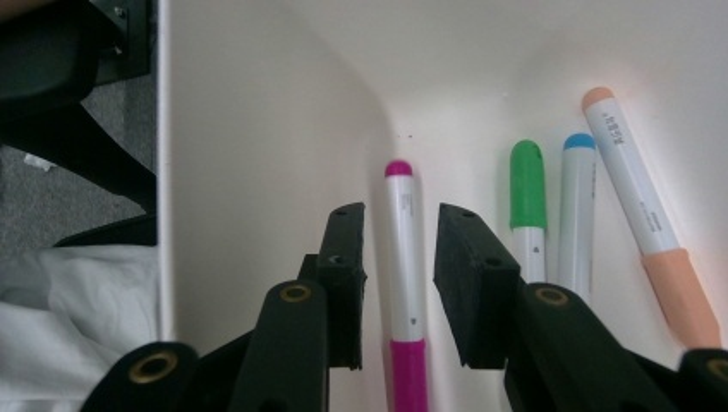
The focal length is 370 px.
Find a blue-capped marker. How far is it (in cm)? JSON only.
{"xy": [579, 148], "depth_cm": 18.3}
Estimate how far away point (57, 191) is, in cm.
103.6
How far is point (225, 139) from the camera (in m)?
0.092
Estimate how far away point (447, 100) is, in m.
0.207
